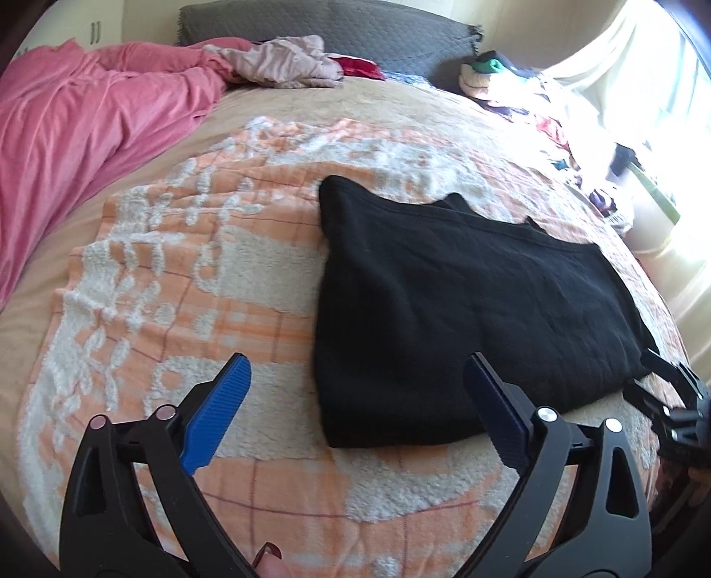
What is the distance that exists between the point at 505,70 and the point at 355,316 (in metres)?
1.904

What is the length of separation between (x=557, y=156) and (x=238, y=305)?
194.4 centimetres

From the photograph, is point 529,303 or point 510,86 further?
point 510,86

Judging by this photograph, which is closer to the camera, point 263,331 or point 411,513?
point 411,513

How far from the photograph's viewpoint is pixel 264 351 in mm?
167

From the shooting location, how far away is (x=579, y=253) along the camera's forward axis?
29.7 centimetres

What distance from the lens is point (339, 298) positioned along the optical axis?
0.589ft

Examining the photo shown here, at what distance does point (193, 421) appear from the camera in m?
0.062

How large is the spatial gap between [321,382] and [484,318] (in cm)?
12.1

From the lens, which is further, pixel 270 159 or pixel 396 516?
pixel 270 159

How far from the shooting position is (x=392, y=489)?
0.118 metres

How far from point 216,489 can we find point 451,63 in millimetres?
2216

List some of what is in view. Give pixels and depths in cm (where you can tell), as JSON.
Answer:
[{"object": "mauve garment", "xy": [284, 62], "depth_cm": 70.8}, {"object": "grey headboard", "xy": [355, 31]}, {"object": "pink duvet", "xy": [80, 133]}, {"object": "black garment", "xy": [467, 306], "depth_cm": 18.5}]

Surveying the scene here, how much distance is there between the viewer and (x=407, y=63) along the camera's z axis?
1.389 meters

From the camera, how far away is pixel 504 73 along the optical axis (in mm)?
1125

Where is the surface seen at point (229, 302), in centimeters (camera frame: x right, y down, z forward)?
(-9.1, 1.4, 18.5)

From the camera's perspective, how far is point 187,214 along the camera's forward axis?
0.228 metres

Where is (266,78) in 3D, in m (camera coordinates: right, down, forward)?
(-0.309, -0.717, 0.723)
